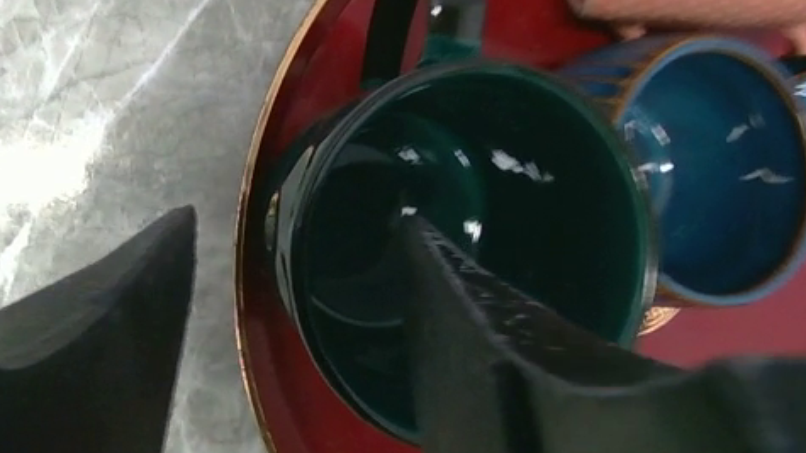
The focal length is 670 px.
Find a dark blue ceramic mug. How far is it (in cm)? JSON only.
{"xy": [711, 112], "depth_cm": 20.9}
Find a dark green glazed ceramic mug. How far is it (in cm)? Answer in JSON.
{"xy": [470, 143], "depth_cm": 19.2}
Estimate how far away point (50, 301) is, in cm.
9.2
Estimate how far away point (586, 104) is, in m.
0.152
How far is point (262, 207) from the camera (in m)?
0.199
